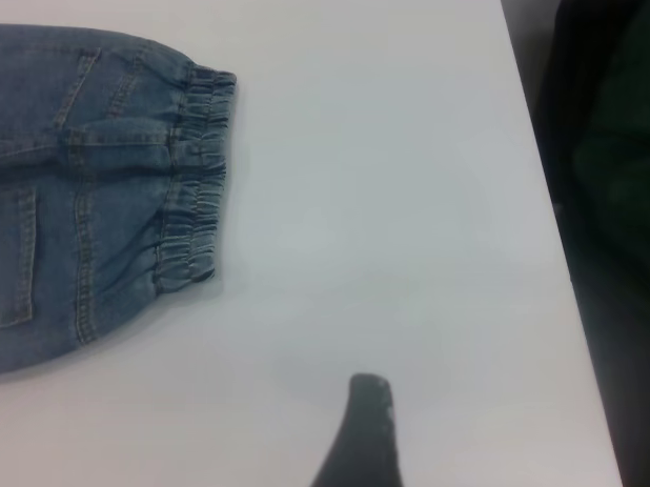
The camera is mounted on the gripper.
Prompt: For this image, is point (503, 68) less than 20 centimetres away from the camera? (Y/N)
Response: N.

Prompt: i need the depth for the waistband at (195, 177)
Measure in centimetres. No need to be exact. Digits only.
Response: 52

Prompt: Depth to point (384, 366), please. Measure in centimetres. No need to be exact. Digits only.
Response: 44

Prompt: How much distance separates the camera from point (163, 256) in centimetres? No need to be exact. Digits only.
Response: 48

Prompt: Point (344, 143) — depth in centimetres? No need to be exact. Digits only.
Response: 55

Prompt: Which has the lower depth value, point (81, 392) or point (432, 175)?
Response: point (81, 392)

